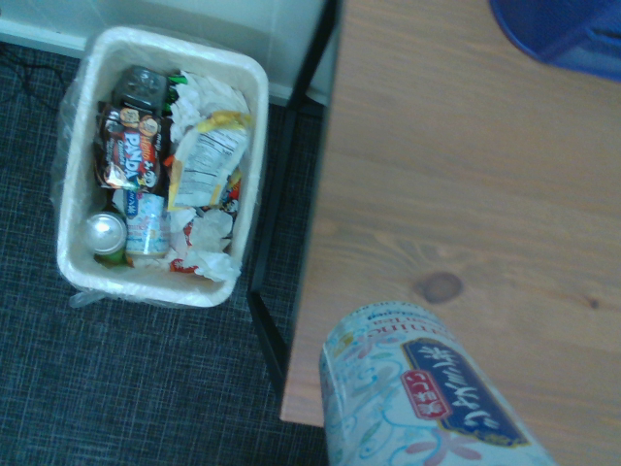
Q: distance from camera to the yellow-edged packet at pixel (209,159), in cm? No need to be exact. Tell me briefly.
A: Roughly 76 cm from the viewpoint.
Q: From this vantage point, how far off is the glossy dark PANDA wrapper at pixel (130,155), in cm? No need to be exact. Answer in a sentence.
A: Its depth is about 74 cm.
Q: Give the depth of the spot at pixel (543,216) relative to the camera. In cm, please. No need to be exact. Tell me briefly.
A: About 42 cm from the camera.
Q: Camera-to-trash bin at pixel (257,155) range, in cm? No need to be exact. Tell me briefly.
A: Roughly 73 cm.
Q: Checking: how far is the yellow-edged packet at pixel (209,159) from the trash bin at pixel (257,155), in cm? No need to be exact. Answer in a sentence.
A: The distance is about 7 cm.
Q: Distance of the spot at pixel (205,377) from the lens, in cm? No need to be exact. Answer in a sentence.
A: Its depth is about 110 cm.
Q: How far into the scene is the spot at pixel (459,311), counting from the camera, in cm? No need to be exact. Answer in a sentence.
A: The spot at pixel (459,311) sits about 41 cm away.
